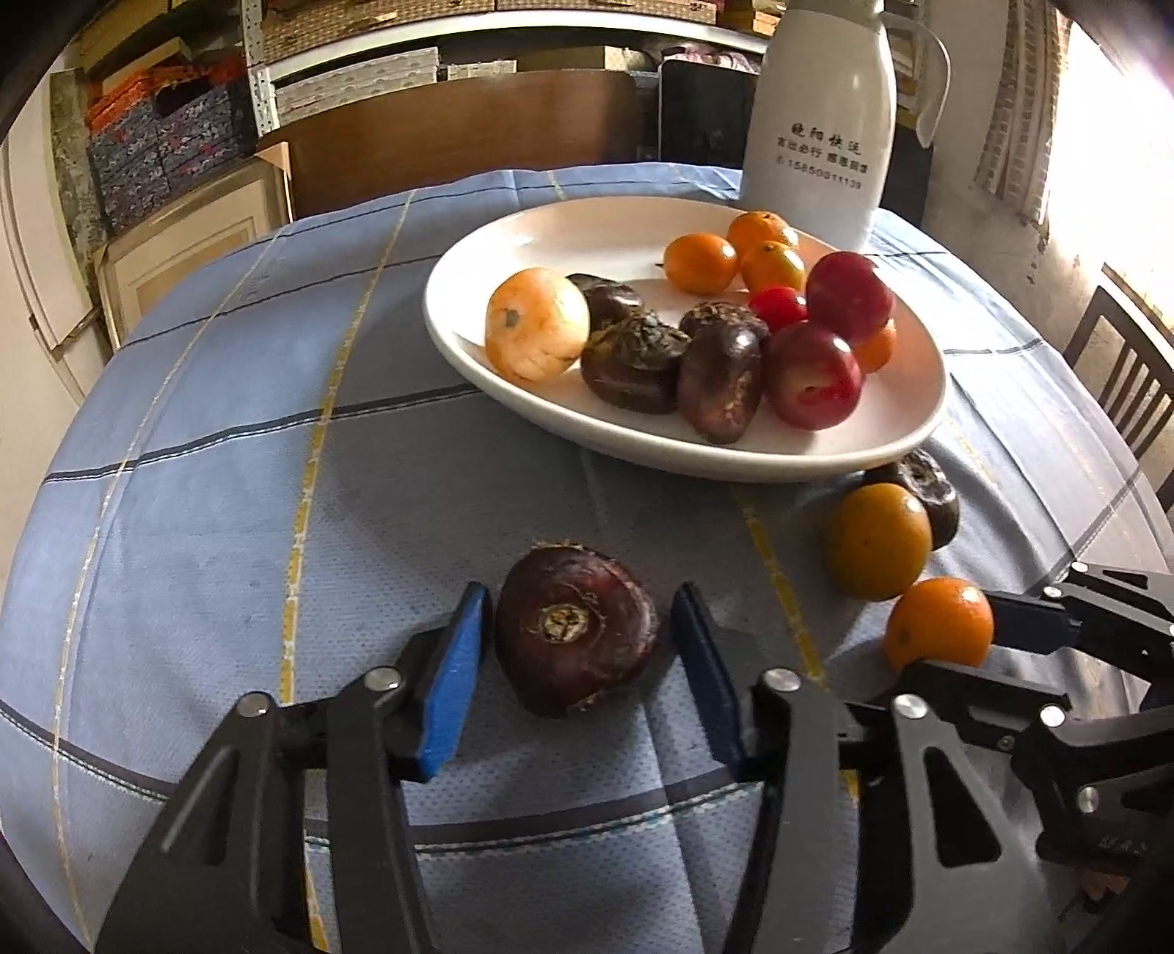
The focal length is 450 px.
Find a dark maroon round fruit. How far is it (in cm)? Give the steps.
Position in the image: (577, 624)
Edge pixels: (500, 664), (635, 581)
Apparent size = √((635 - 500)² + (664 - 581)²) = 158 px
True size ≈ 3.9 cm
Distance = focal length · true size / apparent size = 450 · 3.9 / 158 = 11.1 cm
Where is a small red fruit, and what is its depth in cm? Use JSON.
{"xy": [850, 299], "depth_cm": 13.6}
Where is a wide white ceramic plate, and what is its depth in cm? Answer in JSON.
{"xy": [617, 236], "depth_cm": 26.6}
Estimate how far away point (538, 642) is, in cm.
10.1
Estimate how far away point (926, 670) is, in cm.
8.6
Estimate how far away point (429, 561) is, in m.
0.137
